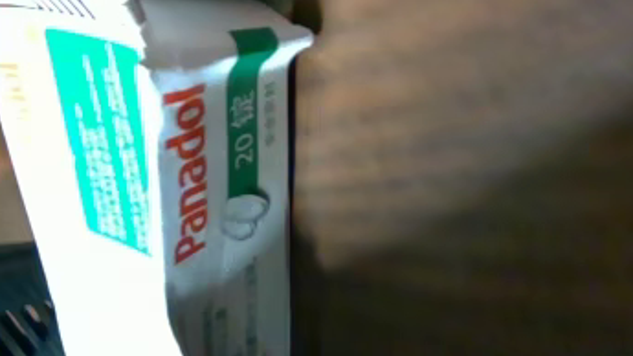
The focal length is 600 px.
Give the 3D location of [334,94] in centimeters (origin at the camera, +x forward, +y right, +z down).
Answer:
(8.4, 0.2, -1.1)

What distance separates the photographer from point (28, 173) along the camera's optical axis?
95 millimetres

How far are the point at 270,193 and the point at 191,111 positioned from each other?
2.3 cm

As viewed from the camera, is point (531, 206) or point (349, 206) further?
point (349, 206)

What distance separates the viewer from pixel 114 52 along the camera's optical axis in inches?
2.76

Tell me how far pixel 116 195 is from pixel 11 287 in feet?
0.203

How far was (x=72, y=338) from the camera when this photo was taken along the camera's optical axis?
10.9 centimetres

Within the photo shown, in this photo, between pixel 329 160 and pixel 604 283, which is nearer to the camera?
pixel 604 283

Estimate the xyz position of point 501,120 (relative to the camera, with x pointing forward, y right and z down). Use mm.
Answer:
(67, 20, -6)

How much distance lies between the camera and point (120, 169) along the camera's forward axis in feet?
0.259

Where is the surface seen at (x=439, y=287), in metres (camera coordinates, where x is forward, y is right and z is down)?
(0.082, 0.016, 0.015)

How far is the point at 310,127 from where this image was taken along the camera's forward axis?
8.9 centimetres

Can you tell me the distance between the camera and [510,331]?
7.5 cm

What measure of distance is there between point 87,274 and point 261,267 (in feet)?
0.101

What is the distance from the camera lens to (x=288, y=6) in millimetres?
82

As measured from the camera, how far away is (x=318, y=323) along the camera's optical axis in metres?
0.103

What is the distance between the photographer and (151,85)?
6.4cm

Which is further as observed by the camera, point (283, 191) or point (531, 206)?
point (283, 191)

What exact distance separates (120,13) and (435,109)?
0.039 m

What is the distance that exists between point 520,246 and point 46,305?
0.104m

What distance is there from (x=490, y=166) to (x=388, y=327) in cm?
3.3
